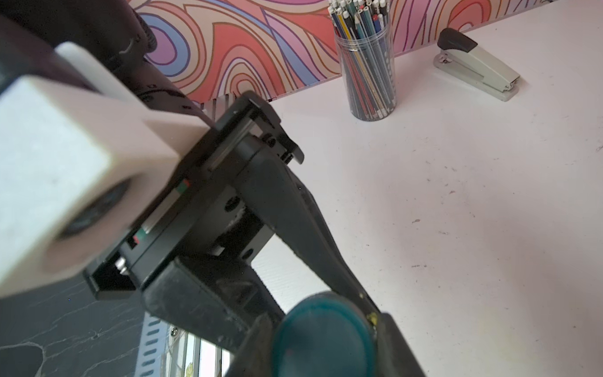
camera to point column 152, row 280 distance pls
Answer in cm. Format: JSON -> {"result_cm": 12.7}
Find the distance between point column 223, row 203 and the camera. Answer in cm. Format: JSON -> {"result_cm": 13.2}
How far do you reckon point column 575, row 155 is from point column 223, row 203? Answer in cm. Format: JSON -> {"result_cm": 45.7}
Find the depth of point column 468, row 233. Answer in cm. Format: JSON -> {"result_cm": 35.8}
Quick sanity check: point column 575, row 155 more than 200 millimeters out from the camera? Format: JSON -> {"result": true}
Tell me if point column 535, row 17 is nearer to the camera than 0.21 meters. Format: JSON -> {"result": false}
